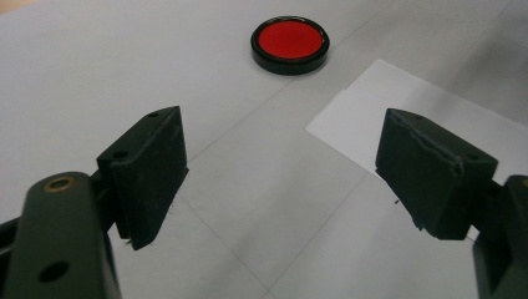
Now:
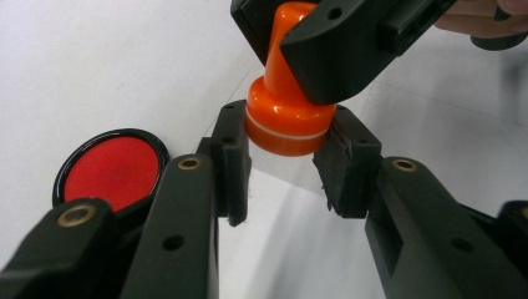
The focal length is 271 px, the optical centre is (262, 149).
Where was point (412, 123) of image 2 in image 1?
[513, 62]
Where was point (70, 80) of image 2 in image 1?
out of view
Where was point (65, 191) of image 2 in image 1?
[259, 40]
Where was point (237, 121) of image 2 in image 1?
on the gripper
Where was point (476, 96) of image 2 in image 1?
out of view
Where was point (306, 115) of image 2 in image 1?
out of view
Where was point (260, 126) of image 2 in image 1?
out of view
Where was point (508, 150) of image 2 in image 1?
out of view
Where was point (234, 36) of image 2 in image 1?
out of view
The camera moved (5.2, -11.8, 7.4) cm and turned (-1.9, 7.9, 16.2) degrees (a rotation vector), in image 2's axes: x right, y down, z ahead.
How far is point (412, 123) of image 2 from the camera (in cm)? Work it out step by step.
In image 1: (513, 62)
Lens distortion: small
Without the rotation = (513, 62) rotated by (1.9, -7.9, -16.2) degrees = (423, 5)
Disparity in y = 5 - 123 = -118 px
Pixels from centre = 5 - 149 = -144 px
Depth = (focal length * move down - pixels from centre * move ahead) / disparity = (271 * (-11.8) - (-144) * 7.4) / (-118) = (-3197.8 - (-1065.6)) / (-118) = -2132.2 / (-118) = 18.1 cm
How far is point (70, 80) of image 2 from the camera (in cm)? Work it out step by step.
In image 1: out of view, so can't triangulate
Depth ~ 21.8 cm
